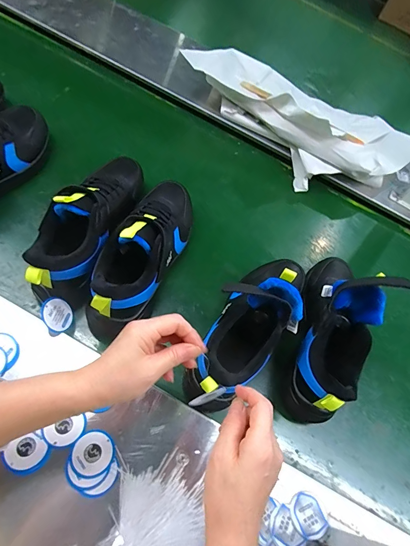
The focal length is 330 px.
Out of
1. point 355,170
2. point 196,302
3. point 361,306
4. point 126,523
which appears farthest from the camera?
point 355,170

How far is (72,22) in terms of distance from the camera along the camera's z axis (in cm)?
77.1

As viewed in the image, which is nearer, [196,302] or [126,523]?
[126,523]

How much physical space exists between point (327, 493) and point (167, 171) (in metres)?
0.592

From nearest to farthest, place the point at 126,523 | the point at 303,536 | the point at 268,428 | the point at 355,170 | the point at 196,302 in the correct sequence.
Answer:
the point at 268,428
the point at 126,523
the point at 303,536
the point at 196,302
the point at 355,170

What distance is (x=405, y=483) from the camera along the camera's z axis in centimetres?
47.7

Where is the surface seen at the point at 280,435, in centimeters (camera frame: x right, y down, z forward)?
(10.8, 23.3, 47.2)

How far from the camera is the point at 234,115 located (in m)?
0.709

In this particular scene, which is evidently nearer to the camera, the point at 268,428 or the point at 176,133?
the point at 268,428

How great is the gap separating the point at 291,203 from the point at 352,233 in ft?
0.471

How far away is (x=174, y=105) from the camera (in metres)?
0.758

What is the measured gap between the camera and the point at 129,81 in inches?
30.92

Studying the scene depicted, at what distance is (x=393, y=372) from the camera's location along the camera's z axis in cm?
55.4

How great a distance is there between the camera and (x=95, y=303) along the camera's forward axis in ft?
1.335

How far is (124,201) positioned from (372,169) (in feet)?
1.624

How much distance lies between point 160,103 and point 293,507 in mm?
780

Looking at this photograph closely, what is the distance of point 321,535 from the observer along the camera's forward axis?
0.393 metres

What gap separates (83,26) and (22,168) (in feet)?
1.534

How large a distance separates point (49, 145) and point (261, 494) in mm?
630

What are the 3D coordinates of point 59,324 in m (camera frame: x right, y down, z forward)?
(-0.198, 0.070, 0.446)

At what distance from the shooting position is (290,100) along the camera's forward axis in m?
0.665

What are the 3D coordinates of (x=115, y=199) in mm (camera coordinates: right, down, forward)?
(-139, -114, 510)

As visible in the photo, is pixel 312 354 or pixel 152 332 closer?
pixel 152 332
